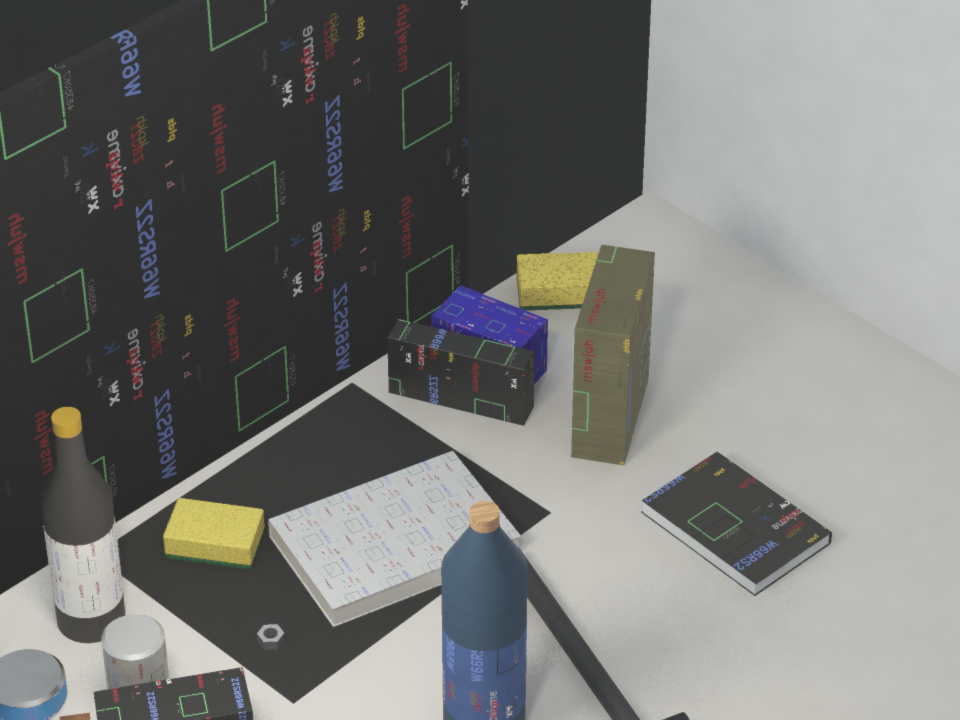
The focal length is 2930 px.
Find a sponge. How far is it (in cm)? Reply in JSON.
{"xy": [554, 280], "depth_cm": 362.6}
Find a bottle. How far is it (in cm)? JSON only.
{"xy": [80, 537], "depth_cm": 310.9}
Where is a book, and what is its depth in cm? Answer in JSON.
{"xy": [736, 523], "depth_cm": 332.9}
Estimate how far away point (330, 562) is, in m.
3.267
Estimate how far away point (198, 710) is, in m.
3.002
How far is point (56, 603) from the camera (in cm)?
319.9
